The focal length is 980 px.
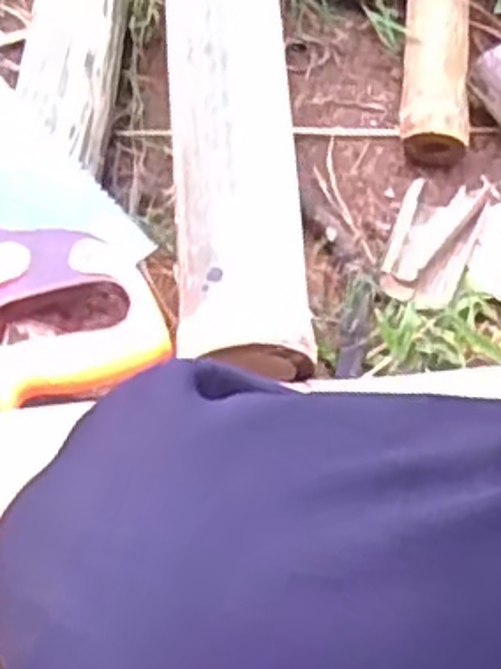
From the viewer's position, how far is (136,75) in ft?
2.609

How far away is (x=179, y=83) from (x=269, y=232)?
0.130m

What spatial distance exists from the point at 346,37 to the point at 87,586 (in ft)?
2.189

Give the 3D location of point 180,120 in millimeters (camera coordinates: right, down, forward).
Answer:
(-46, -141, 639)

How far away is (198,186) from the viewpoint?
0.619 meters

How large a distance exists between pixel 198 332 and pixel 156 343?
28mm

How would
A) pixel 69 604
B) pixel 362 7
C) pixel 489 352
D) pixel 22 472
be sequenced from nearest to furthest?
1. pixel 69 604
2. pixel 22 472
3. pixel 489 352
4. pixel 362 7

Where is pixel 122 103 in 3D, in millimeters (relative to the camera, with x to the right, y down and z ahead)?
(-105, -189, 793)

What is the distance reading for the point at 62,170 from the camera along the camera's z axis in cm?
66.7

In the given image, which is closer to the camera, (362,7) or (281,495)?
(281,495)

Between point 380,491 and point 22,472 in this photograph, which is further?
point 22,472

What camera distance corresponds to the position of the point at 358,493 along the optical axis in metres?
0.265

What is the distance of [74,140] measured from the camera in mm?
685

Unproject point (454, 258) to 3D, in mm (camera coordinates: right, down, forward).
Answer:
(151, -57, 728)

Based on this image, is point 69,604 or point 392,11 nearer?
point 69,604

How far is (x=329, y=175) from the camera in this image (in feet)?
2.574

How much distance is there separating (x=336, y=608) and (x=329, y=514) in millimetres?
23

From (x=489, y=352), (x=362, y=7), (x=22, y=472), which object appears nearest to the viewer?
(x=22, y=472)

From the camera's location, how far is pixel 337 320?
0.713 metres

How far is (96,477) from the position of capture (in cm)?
27.3

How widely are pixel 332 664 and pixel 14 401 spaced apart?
0.374 m

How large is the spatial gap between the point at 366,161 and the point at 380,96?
0.067 meters

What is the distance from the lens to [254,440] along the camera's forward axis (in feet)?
0.913
